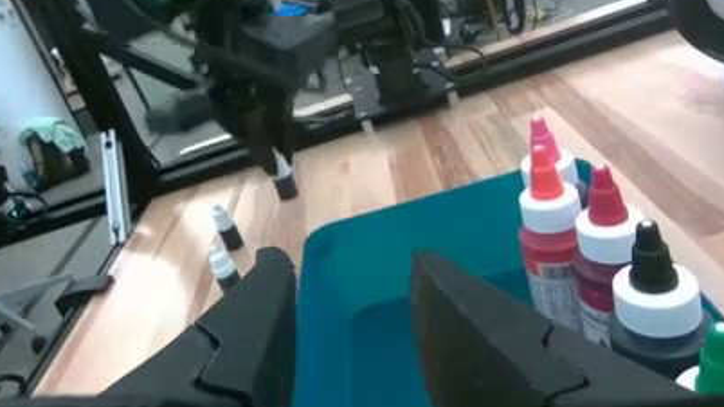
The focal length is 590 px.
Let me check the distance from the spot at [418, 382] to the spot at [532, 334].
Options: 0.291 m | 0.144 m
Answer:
0.291 m
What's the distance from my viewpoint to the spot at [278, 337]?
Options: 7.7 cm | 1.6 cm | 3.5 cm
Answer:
7.7 cm
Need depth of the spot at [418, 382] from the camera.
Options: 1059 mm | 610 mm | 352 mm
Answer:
352 mm
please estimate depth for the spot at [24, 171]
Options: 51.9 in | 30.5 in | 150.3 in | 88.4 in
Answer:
150.3 in
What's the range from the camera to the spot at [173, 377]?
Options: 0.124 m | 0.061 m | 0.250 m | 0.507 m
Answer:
0.061 m
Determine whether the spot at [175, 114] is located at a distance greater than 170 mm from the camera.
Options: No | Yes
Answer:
Yes
